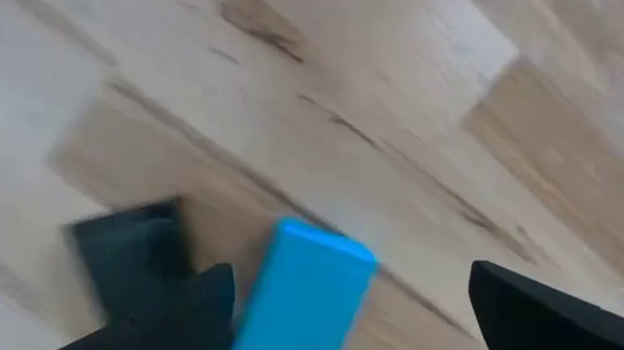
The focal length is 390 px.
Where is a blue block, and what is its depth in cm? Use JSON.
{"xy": [296, 312], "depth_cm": 13.3}
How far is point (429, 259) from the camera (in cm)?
14.8
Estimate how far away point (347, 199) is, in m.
0.142
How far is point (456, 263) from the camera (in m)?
0.149
